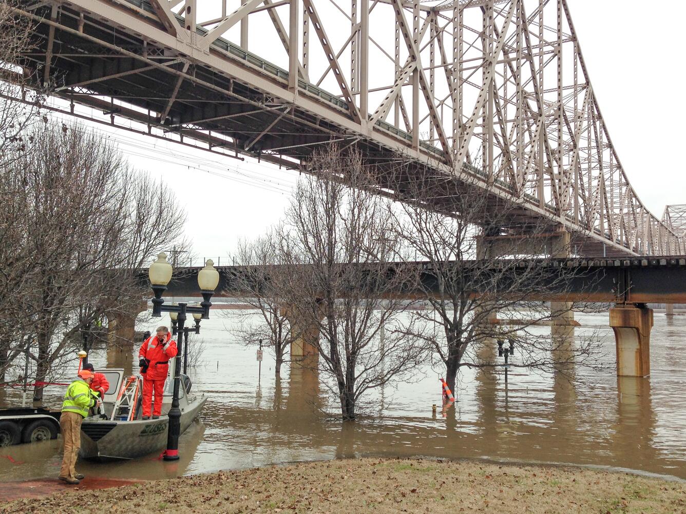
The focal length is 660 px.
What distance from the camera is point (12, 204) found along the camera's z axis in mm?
11289

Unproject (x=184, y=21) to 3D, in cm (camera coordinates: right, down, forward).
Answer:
(-468, -696, 1966)

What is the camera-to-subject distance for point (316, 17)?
24.8m

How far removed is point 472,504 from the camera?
9125 mm

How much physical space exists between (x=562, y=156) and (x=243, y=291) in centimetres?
3576

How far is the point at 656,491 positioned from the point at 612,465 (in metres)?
3.17

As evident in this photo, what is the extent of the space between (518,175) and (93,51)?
1398 inches

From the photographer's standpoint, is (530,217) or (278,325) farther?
(530,217)

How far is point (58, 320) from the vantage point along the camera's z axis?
55.9 ft

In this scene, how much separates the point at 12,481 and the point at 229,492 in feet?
13.1

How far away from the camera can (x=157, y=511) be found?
8.79 meters

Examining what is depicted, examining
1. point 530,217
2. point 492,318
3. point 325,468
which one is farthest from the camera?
point 530,217

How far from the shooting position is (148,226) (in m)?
27.0

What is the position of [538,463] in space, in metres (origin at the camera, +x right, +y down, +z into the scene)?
(3.84, 4.06, 13.03)

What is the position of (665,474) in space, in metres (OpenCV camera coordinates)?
(6.04, 4.07, 12.45)

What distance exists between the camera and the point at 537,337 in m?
19.6

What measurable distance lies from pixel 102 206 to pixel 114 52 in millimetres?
4731

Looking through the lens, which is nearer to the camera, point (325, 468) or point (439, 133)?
point (325, 468)

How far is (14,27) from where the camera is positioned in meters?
11.2

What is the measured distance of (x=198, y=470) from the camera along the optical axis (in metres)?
12.1

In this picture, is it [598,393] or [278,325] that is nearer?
[598,393]

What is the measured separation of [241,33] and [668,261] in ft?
66.0

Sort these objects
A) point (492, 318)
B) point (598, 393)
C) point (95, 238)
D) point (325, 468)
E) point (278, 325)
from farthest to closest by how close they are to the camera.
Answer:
point (492, 318) > point (278, 325) > point (598, 393) > point (95, 238) > point (325, 468)
